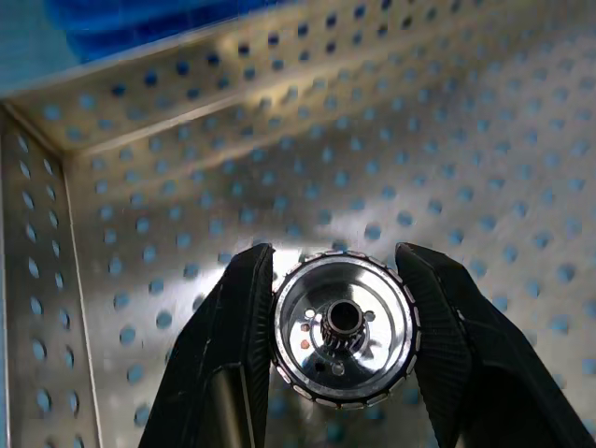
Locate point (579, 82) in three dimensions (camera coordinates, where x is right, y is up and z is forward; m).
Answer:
(0.135, 0.068, 0.178)

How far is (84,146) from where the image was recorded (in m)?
0.164

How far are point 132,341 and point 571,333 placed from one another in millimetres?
159

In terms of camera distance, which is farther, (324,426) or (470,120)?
(470,120)

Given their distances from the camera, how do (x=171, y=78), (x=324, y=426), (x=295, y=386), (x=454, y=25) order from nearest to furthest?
(x=295, y=386) < (x=324, y=426) < (x=171, y=78) < (x=454, y=25)

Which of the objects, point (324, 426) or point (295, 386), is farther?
point (324, 426)

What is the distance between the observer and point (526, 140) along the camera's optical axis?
16.5 centimetres

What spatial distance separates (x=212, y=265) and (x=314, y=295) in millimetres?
70

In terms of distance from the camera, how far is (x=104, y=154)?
16.9 centimetres

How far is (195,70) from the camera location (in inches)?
6.20

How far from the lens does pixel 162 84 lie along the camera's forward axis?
0.155 meters

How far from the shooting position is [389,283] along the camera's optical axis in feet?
0.282

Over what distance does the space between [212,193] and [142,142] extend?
4.4cm

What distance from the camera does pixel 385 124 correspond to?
17.4 cm

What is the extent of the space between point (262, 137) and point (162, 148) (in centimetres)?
4.7

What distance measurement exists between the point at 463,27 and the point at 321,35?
0.270 ft

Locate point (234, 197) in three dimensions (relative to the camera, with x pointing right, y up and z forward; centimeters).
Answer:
(-2.8, 1.1, 16.2)

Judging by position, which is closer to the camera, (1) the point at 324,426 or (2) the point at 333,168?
(1) the point at 324,426

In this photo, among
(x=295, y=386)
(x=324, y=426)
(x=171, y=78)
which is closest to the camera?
(x=295, y=386)

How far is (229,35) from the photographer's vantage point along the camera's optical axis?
0.500 feet

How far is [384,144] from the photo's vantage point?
169 mm

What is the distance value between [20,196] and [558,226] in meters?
0.206

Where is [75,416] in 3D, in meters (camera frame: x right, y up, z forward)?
(-0.071, -0.061, 0.114)
